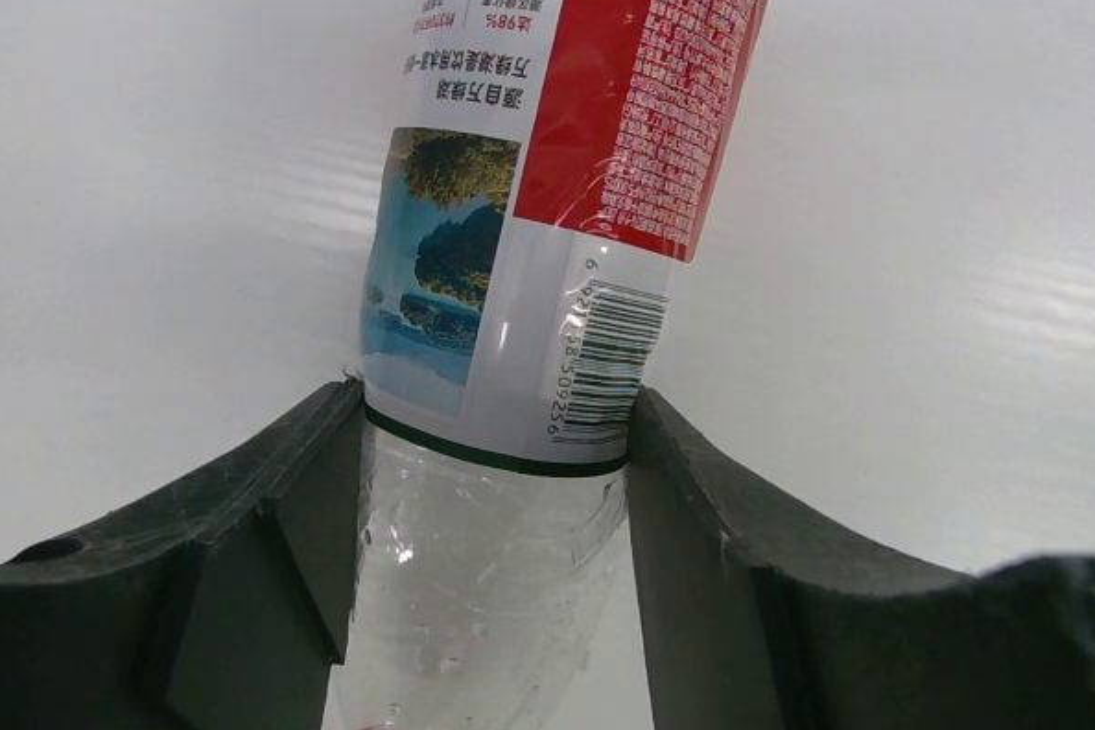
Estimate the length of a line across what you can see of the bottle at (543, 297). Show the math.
True size ≈ 4.9 cm
Opposite edges: (373, 251), (661, 329)
Apparent size = sqrt((661 - 373)^2 + (329 - 251)^2) = 298 px
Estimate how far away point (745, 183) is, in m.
0.19
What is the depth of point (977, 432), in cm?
20.3
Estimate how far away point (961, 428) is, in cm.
20.3
